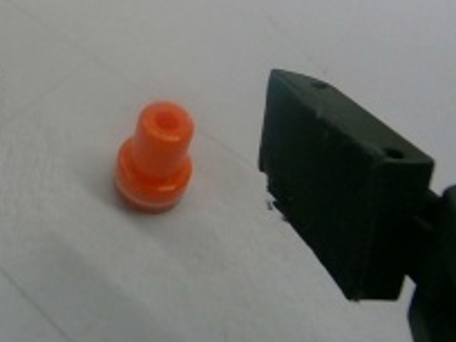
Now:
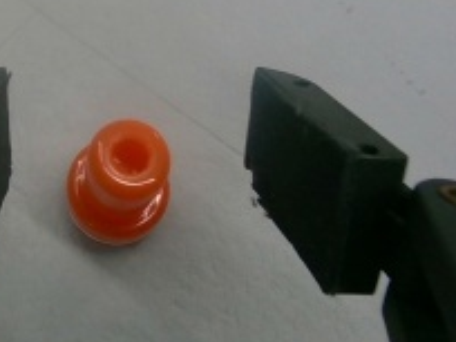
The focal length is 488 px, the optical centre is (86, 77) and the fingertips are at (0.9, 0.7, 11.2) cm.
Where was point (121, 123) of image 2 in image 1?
[158, 102]
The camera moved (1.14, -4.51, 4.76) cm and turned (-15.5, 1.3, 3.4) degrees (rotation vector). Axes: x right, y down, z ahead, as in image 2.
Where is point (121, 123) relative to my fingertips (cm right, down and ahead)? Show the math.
In image 1: (158, 102)
Lens distortion: small
With the camera's turn undone = (158, 102) rotated by (15.5, -1.3, -3.4) degrees = (146, -36)
Shift in y = -36 - 123 = -159 px
Pixels from centre = -36 - 77 = -113 px
Depth = (focal length * move down - pixels from centre * move ahead) / shift = (488 * (-4.51) - (-113) * 4.76) / (-159) = (-2200.88 - (-537.88)) / (-159) = -1663 / (-159) = 10.5 cm
Right of the camera = (x - centre x) * depth / focal length = (121 - 86) * 10.5 / 488 = 0.8 cm
Down from the camera = (y - centre y) * depth / focal length = (123 - 77) * 10.5 / 488 = 1.0 cm
Offset = (right, down, depth) - fingertips = (0.8, 1.0, 10.5) - (0.9, 0.7, 11.2) = (-0.1, 0.3, -0.7) cm
Between the fingers? yes
